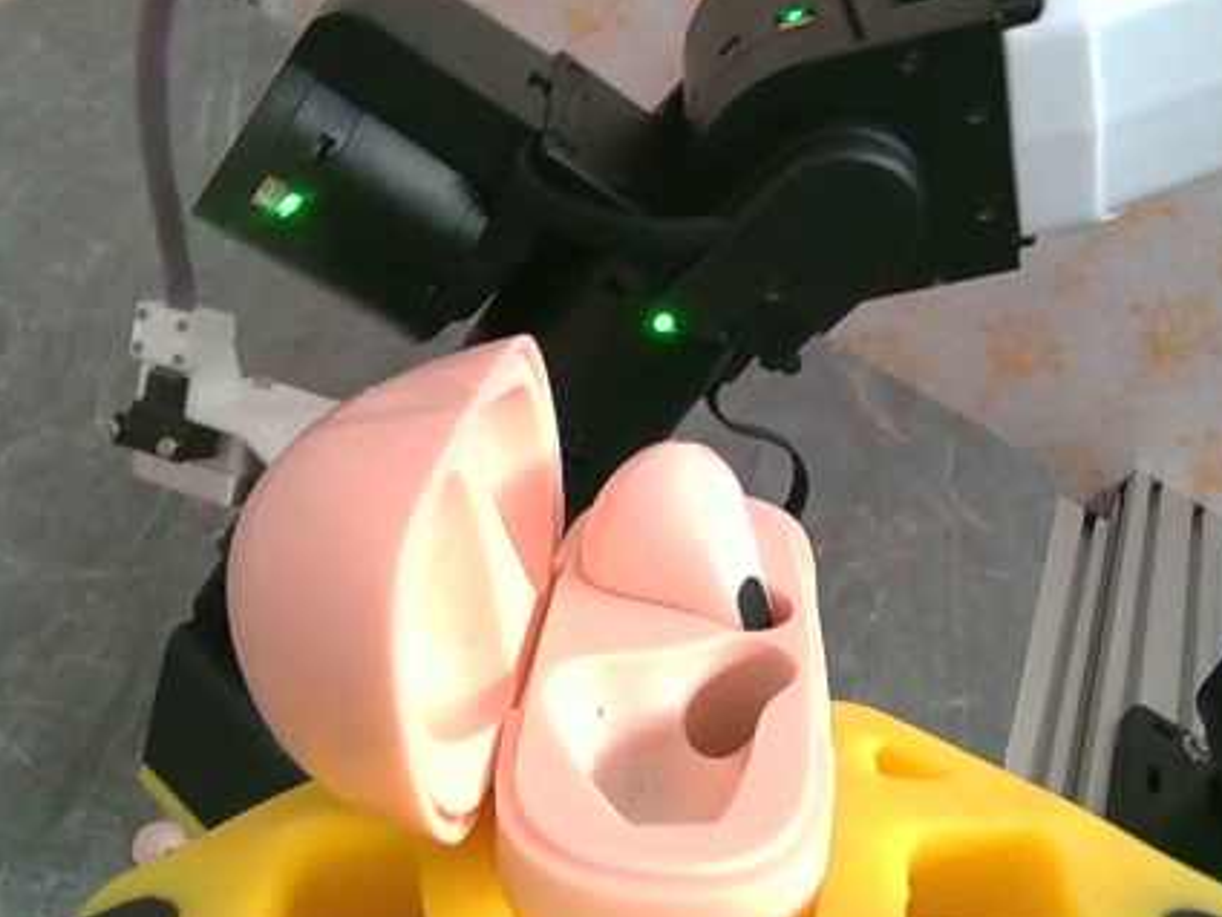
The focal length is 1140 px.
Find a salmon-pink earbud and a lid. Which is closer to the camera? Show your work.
Salmon-pink earbud: pixel (667, 534), depth ~ 8.3 cm
Lid: pixel (390, 557), depth ~ 6.1 cm
Compare the depths: 6.1 < 8.3
Closer: lid
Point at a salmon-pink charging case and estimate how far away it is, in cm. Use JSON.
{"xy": [436, 644], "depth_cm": 6.9}
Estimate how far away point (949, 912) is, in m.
0.07
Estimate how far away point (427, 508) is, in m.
0.07
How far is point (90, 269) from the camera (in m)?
0.54
